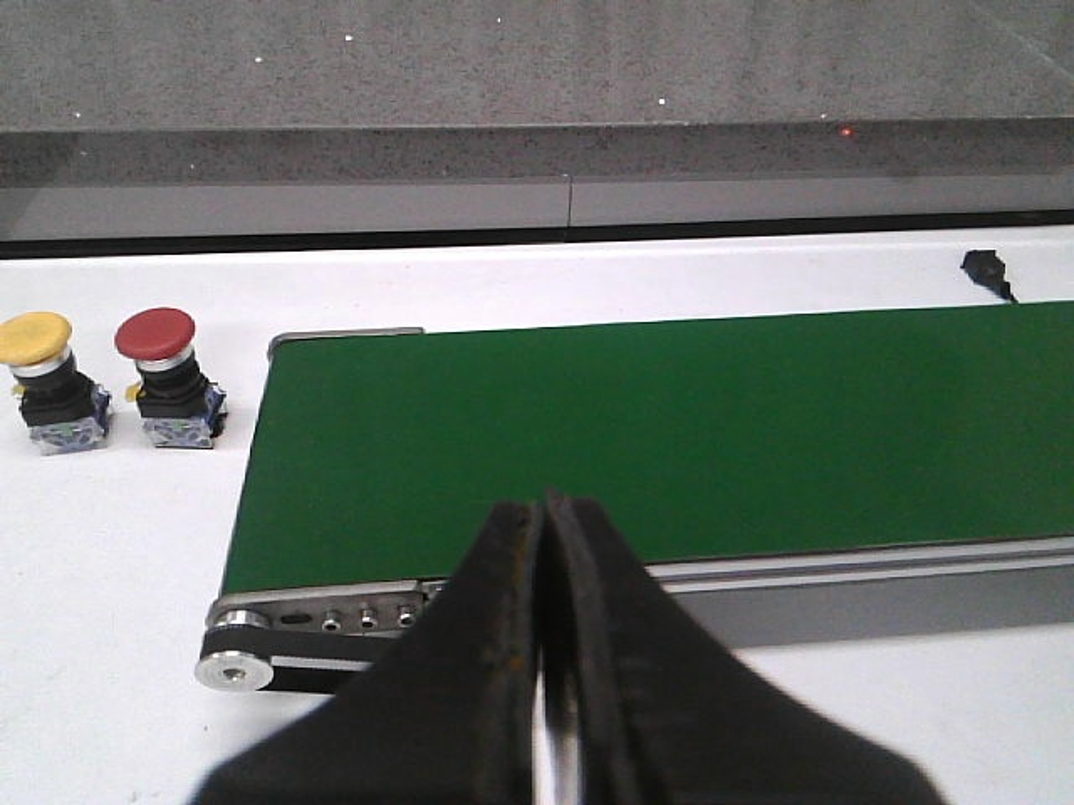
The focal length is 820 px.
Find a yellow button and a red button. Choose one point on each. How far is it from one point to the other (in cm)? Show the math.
Yellow button: at (31, 336), depth: about 41.7 cm
Red button: at (158, 334), depth: about 42.1 cm
Gap in the image plane: about 6.2 cm
Depth gap = 42.1 - 41.7 = 0.4 cm
Distance = sqrt(gap in the image plane^2 + depth gap^2) = sqrt(6.2^2 + 0.4^2) = 6.2 cm
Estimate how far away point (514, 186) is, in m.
0.587
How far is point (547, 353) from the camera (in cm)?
42.2
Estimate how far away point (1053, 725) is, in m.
0.351
